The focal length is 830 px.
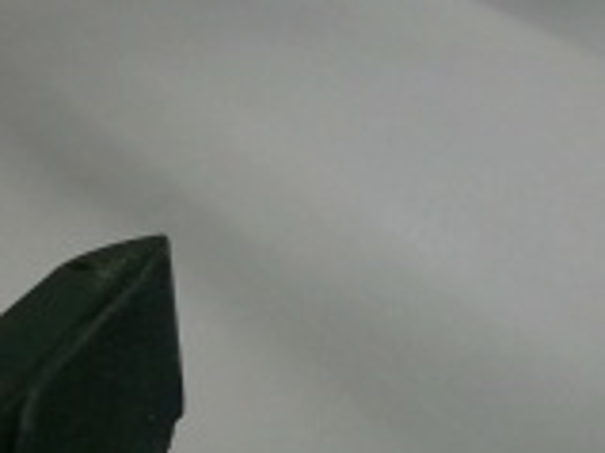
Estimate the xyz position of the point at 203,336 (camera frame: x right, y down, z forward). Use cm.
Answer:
(-2.2, 2.5, 19.5)

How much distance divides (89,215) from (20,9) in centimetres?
11.1

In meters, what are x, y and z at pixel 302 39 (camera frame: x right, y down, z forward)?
(0.001, -0.061, 0.273)

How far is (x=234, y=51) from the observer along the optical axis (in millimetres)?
272

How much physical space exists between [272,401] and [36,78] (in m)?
0.146

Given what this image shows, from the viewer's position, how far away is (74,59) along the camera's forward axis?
27.9cm

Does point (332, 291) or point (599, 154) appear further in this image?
point (599, 154)

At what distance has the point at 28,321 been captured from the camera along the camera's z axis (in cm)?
7.9

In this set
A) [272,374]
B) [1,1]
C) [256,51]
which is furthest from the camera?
[1,1]

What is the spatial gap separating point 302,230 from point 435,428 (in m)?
0.066

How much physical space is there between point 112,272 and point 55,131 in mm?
177

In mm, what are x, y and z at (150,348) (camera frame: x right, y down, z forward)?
(-15, 13, 90)

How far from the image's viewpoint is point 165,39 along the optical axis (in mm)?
280

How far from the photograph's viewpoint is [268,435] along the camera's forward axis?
17.5cm

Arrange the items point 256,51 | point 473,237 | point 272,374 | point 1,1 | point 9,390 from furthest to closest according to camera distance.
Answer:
point 1,1
point 256,51
point 473,237
point 272,374
point 9,390

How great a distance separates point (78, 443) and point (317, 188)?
0.155m

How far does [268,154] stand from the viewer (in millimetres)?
236

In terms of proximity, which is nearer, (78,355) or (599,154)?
(78,355)

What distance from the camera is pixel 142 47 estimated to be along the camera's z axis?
0.279 meters

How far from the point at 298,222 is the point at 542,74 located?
0.092m

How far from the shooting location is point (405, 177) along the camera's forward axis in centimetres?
22.3

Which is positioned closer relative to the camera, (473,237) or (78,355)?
(78,355)

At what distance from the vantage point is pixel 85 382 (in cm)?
7.6
